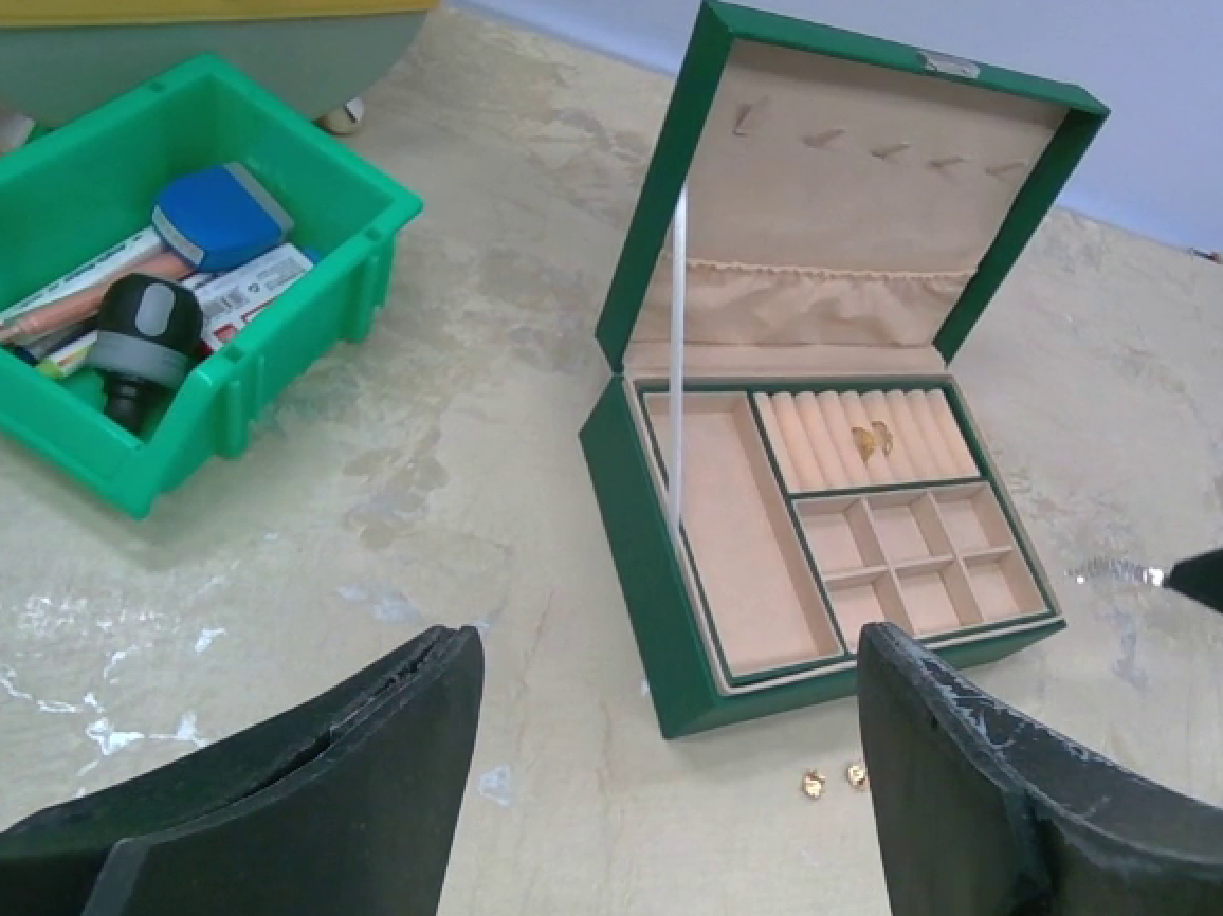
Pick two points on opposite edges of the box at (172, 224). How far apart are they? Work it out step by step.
Real size ≈ 18.7 cm
Opposite edges: (25, 445), (261, 91)
Size in the image = √((261 - 25)² + (445 - 91)²) = 425 px
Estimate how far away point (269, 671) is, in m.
0.37
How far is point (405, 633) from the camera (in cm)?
40.4
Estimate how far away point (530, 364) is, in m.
0.50
